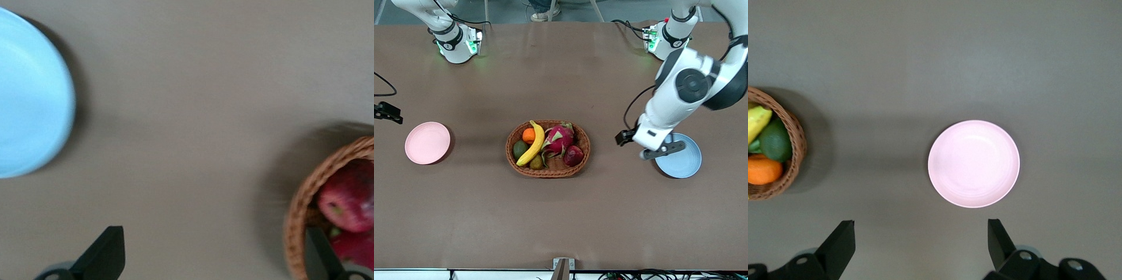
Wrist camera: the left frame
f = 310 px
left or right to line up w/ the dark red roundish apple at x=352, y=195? right
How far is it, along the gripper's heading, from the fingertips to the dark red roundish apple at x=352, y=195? about 16.7 cm
